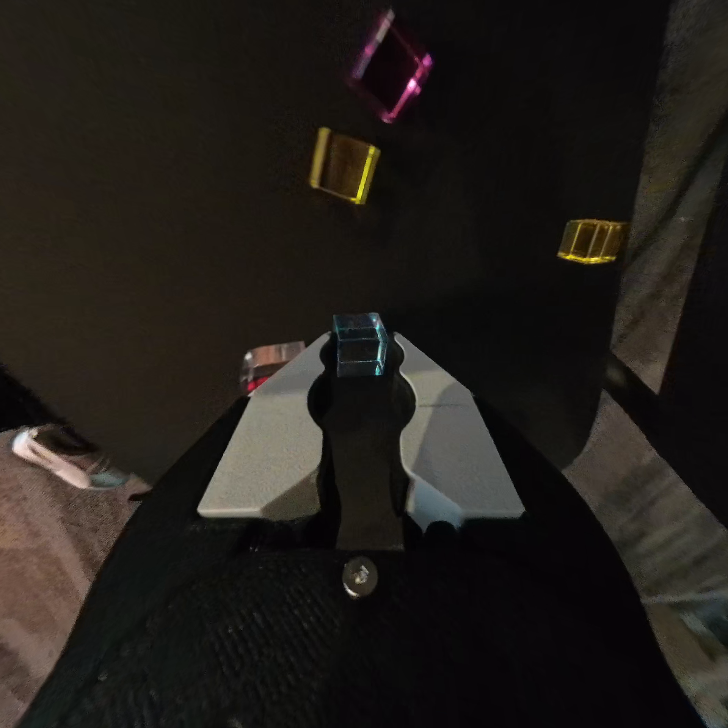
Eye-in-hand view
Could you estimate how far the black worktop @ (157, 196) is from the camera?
15.3 centimetres.
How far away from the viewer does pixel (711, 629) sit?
265.2 centimetres.
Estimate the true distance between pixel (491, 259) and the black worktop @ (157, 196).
19.9 centimetres.
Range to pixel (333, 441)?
26.4 centimetres.
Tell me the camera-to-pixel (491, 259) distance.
20.8 centimetres.
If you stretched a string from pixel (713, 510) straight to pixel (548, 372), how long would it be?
17.9 centimetres.
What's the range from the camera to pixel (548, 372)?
27.1 centimetres.
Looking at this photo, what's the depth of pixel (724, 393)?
22.7 centimetres.
